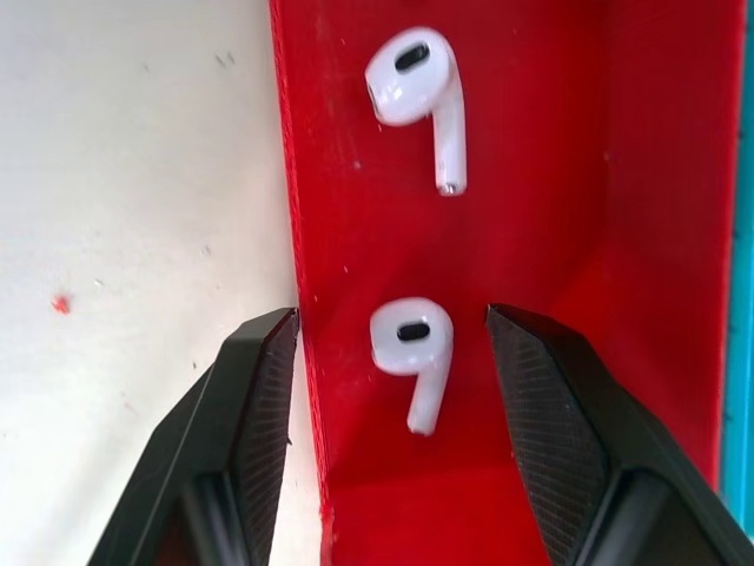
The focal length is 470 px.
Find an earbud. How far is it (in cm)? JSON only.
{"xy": [412, 348], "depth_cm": 10.4}
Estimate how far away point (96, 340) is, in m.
0.128
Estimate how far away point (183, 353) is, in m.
0.129
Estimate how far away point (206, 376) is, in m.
0.072
